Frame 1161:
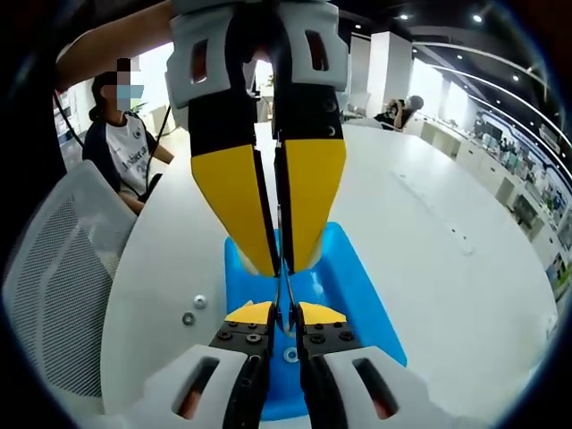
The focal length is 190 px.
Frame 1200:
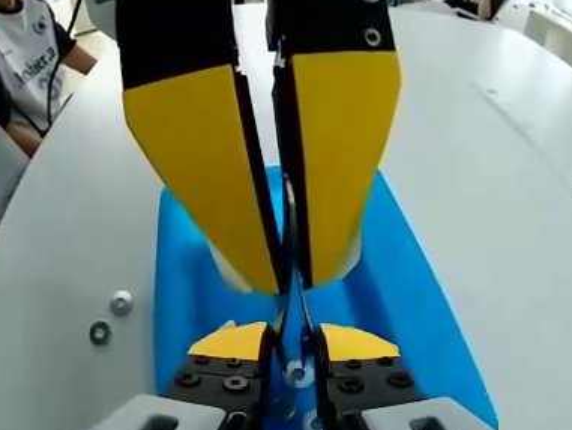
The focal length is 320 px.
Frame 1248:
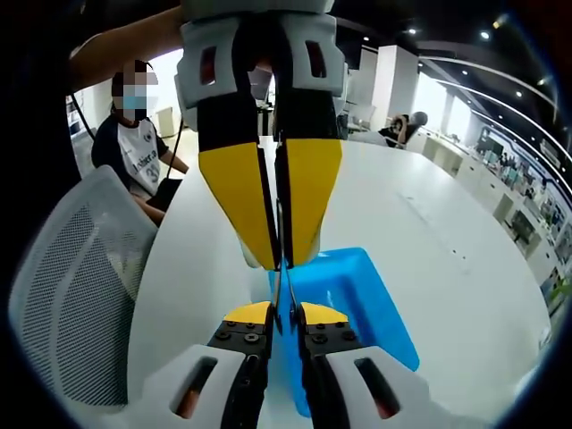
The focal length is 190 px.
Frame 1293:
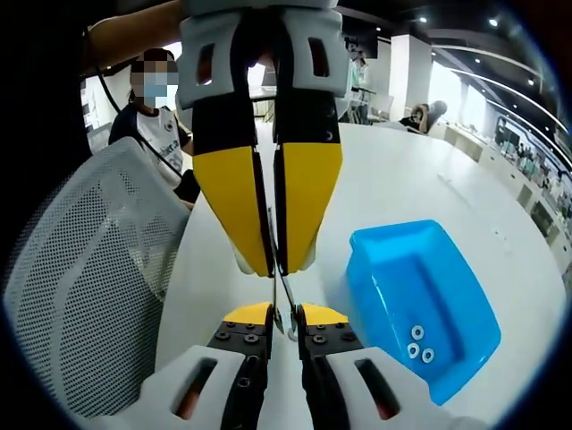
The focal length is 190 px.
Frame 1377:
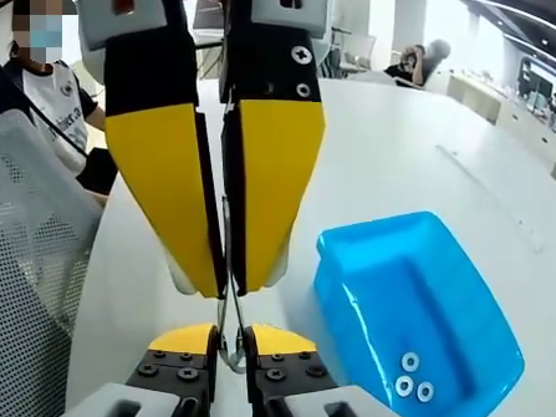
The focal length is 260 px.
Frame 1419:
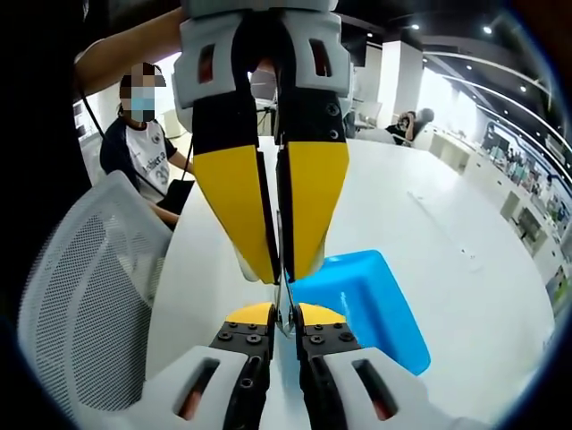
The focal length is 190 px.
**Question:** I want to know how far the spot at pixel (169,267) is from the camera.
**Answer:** 247 mm.

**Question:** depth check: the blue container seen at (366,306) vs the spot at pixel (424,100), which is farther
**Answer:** The spot at pixel (424,100) is deeper.

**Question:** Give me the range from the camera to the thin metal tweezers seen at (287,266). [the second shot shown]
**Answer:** 68 mm.

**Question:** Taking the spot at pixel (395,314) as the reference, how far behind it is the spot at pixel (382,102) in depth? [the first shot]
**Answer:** Looks like 2780 mm.

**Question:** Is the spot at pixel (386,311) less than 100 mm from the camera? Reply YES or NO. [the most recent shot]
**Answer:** NO

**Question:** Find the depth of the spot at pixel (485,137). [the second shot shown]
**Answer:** Roughly 291 mm.

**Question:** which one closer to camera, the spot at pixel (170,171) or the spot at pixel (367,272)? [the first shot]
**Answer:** Should be the spot at pixel (367,272).

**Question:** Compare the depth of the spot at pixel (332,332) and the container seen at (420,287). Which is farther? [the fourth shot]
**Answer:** That's the container seen at (420,287).

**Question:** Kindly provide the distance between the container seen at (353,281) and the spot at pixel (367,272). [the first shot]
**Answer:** About 59 mm.

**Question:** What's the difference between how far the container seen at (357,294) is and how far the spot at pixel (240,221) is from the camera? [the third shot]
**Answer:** Roughly 156 mm.

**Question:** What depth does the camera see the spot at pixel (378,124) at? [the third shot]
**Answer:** Roughly 3201 mm.

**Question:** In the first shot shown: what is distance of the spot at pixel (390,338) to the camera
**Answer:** Maybe 109 mm.

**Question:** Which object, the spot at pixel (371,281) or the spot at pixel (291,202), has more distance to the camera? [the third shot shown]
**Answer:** The spot at pixel (371,281) is further away.

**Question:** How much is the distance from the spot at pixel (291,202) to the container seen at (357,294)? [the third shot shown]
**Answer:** Roughly 206 mm.

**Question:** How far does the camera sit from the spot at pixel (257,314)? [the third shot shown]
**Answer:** About 87 mm.

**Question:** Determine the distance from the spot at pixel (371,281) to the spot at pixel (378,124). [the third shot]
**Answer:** Looks like 4003 mm.

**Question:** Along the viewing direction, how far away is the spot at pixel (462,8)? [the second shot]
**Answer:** Close to 1585 mm.

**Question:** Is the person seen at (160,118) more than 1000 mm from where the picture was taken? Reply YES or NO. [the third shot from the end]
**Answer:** NO

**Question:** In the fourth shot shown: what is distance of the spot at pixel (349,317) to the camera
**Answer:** Roughly 152 mm from the viewpoint.

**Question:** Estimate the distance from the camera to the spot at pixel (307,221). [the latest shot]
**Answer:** About 61 mm from the camera.

